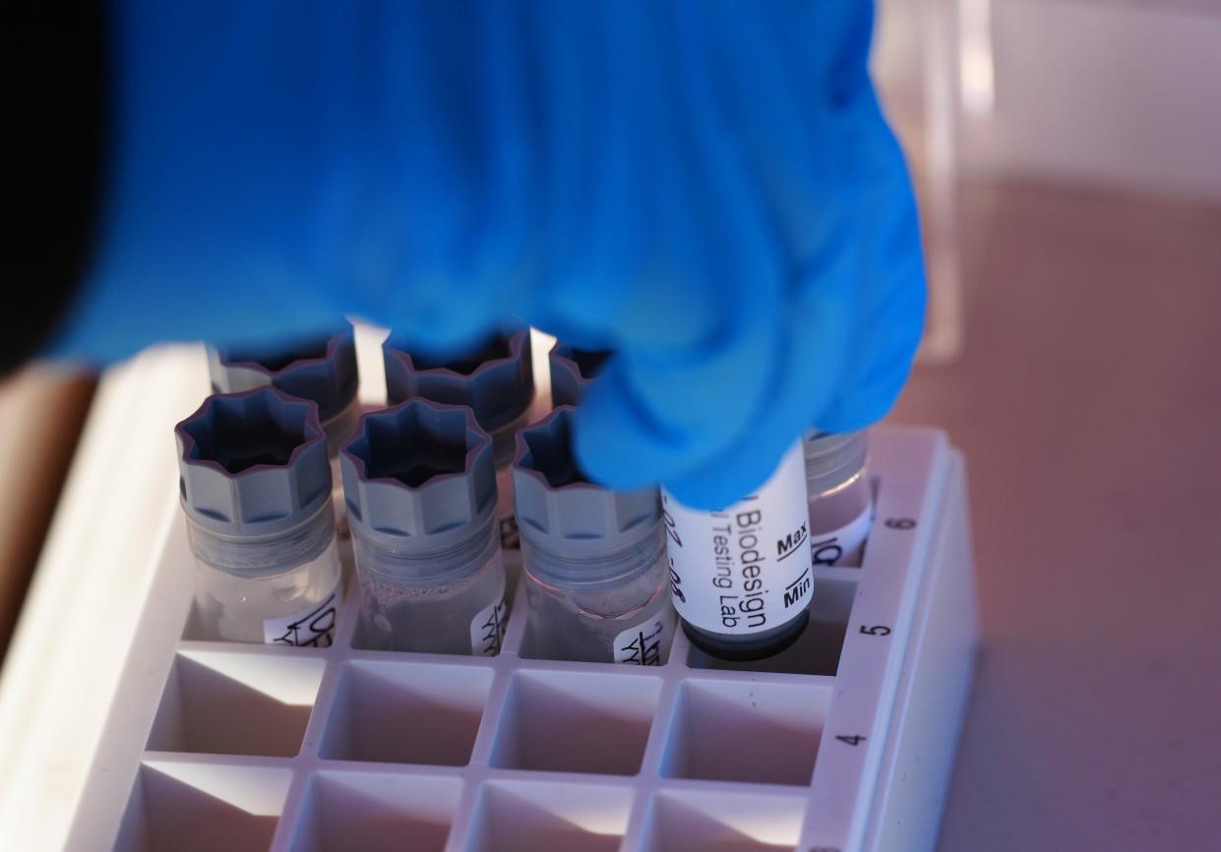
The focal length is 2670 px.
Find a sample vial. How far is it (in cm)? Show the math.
Location: (588, 556)
Edges: (537, 424), (630, 663)
Size in pixels = sqrt((630 - 537)^2 + (663 - 424)^2) = 256 px
True size: about 2.7 cm
Distance = focal length * true size / size in pixels = 2670 * 2.7 / 256 = 28.2 cm
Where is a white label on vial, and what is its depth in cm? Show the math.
Location: (743, 556)
Edges: (692, 622), (804, 456)
Size in pixels = sqrt((804 - 692)^2 + (622 - 456)^2) = 200 px
True size: about 2.1 cm
Distance = focal length * true size / size in pixels = 2670 * 2.1 / 200 = 28.0 cm
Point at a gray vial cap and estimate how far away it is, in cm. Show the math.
Location: (253, 462)
Edges: (180, 476), (325, 451)
Size in pixels = sqrt((325 - 180)^2 + (476 - 451)^2) = 147 px
True size: about 1.6 cm
Distance = focal length * true size / size in pixels = 2670 * 1.6 / 147 = 29.1 cm
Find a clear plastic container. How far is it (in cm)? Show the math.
Location: (425, 530)
Edges: (408, 400), (442, 652)
Size in pixels = sqrt((442 - 408)^2 + (652 - 400)^2) = 254 px
True size: about 2.7 cm
Distance = focal length * true size / size in pixels = 2670 * 2.7 / 254 = 28.4 cm
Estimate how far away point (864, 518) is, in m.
0.30
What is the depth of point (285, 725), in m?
0.30
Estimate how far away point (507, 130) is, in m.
0.24
